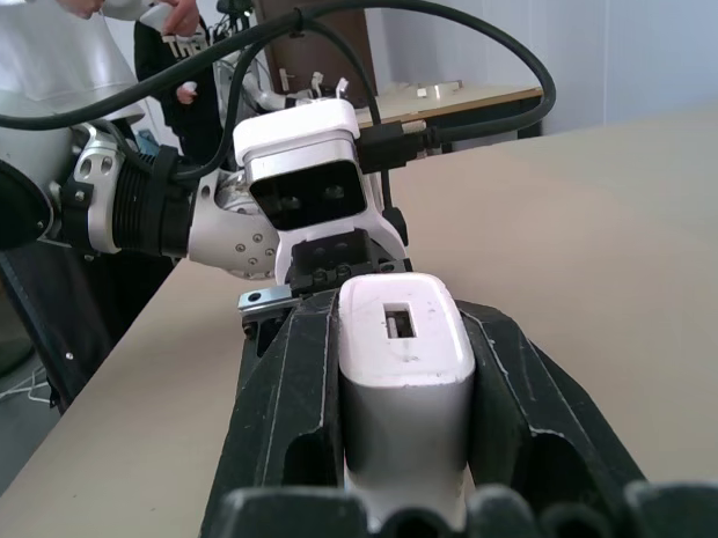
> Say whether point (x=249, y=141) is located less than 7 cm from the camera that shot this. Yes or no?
no
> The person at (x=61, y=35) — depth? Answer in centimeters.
86.7
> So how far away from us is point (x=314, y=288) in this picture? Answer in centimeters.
19.6
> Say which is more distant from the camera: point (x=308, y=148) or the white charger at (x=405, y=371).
point (x=308, y=148)
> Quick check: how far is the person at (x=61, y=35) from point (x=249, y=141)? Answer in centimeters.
96.9
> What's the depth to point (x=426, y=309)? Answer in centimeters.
8.0
